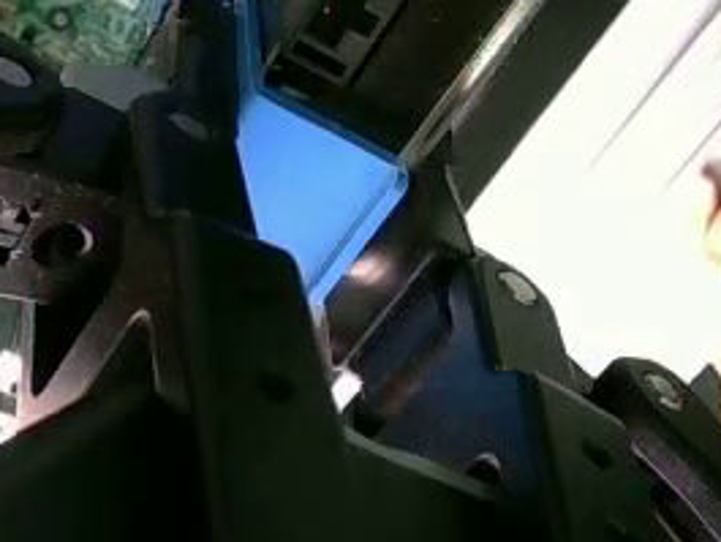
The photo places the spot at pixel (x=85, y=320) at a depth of 109 millimeters.
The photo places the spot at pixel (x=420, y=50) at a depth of 138 millimeters.
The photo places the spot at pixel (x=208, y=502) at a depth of 72 millimeters.
